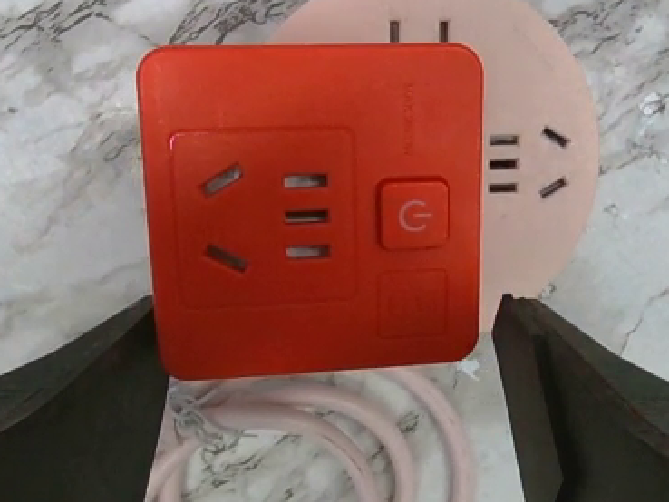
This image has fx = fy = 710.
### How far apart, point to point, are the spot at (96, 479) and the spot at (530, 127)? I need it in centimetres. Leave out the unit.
12.8

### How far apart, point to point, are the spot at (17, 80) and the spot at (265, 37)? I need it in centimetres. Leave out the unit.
6.9

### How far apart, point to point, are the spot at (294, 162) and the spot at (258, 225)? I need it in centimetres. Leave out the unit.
1.3

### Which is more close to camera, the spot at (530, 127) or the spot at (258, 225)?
spot at (258, 225)

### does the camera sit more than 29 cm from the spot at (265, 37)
No.

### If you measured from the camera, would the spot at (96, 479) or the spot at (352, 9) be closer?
spot at (96, 479)

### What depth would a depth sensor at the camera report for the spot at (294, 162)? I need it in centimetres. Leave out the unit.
12.4

